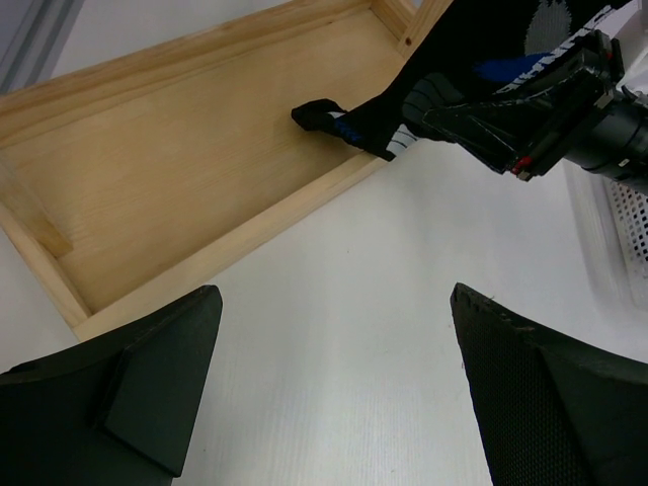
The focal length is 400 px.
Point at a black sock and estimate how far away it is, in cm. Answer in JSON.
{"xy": [480, 51], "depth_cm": 27.7}
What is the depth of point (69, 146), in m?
0.400
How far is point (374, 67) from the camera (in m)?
0.566
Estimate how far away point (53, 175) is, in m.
0.386
